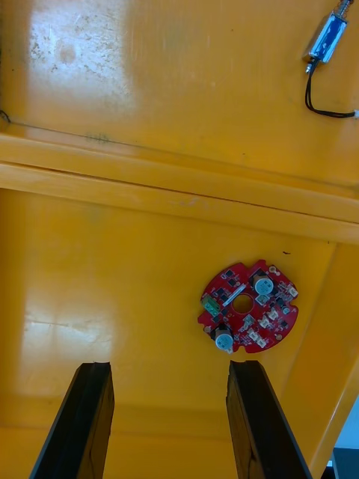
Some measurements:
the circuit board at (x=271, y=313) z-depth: 27.4cm
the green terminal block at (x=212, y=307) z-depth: 26.2cm
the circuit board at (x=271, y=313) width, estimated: 8.7cm
